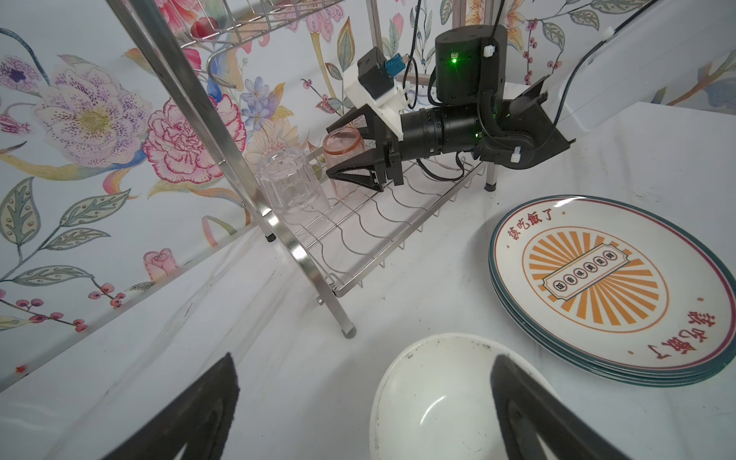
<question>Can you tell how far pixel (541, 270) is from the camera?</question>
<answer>I'd estimate 30.1 centimetres.</answer>
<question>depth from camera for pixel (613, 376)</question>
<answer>About 22.1 centimetres.</answer>
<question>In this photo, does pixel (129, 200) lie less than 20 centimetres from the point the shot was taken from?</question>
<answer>no</answer>
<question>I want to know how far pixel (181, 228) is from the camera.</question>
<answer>The camera is 46.0 centimetres from pixel (181, 228).</answer>
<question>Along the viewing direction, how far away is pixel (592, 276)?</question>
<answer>28.5 centimetres from the camera.</answer>
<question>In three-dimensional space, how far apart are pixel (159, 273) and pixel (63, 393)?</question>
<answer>Looks like 18.1 centimetres.</answer>
